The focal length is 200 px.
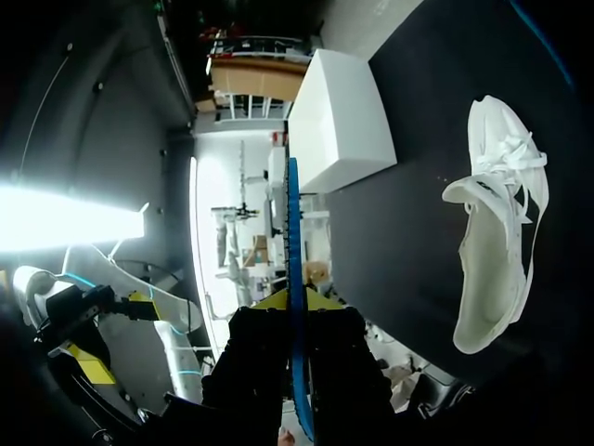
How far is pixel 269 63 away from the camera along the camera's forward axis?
7.754 ft

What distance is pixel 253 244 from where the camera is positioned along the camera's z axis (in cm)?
428.9

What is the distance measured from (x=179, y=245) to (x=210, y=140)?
267.4 centimetres

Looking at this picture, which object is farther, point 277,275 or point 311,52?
point 277,275

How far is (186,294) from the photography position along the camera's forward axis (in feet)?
13.394

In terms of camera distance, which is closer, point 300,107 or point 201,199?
point 300,107

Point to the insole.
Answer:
[292,215]

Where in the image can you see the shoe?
(497,232)

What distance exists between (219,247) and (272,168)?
79.6 centimetres

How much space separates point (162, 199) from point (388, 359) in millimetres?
5215

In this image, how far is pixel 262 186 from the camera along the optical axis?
4.252 metres

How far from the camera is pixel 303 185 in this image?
1.817 feet

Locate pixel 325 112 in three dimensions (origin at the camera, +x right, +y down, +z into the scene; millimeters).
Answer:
(56, -213, 353)

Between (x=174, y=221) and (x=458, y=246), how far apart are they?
4.982 meters

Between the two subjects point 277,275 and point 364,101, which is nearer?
point 364,101

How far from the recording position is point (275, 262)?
3.984 metres

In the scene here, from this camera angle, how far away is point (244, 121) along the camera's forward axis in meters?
4.443

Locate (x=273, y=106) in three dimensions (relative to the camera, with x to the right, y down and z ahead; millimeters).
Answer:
(-615, -2879, 4438)

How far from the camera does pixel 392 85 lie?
32.1 centimetres
